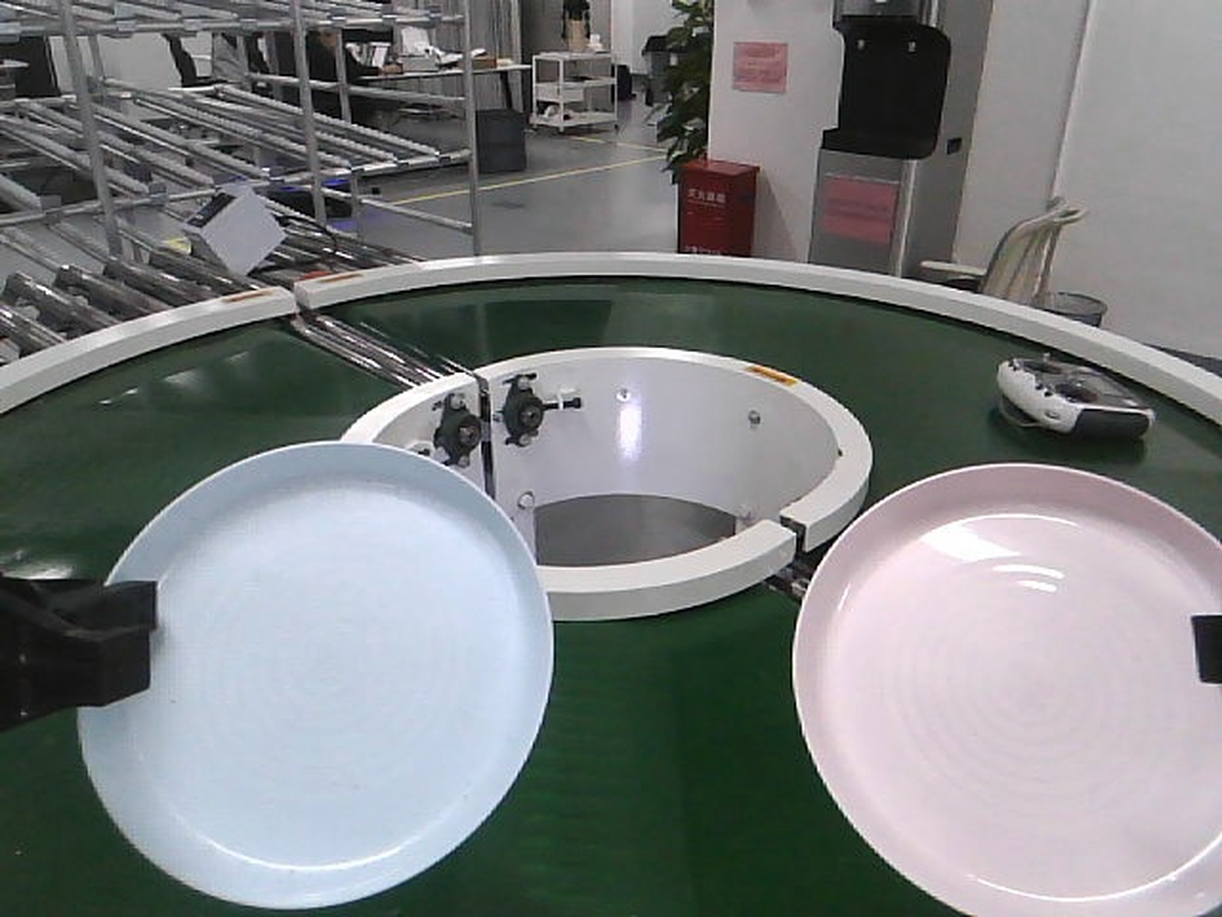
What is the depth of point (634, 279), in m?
1.841
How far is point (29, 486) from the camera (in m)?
1.089
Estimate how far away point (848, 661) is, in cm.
42.6
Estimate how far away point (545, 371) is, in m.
1.345
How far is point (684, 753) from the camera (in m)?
0.717
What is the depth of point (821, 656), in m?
0.428
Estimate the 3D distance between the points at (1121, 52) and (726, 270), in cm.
209.0
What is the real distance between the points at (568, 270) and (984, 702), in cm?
152.8
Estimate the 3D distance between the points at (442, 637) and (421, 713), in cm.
3.4
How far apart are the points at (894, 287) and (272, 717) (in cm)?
150.4
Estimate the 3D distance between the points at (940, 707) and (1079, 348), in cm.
122.2
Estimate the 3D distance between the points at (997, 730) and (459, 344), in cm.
122.2
